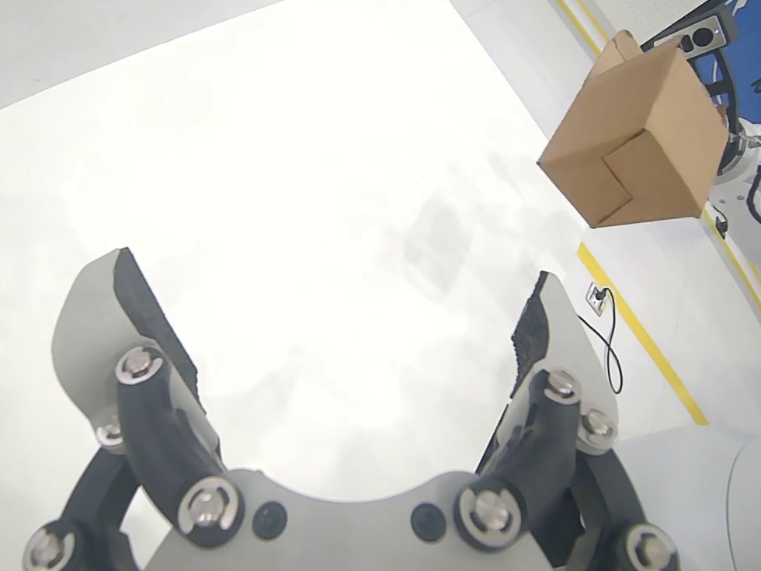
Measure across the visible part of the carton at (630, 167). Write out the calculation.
Actual size: about 12.6 cm
Endpoints: (594, 227), (691, 66)
Size in the image = sqrt((691 - 594)^2 + (227 - 66)^2) = 188 px
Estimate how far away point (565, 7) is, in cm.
247.5
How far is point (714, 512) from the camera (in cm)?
34.3
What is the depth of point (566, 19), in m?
2.44
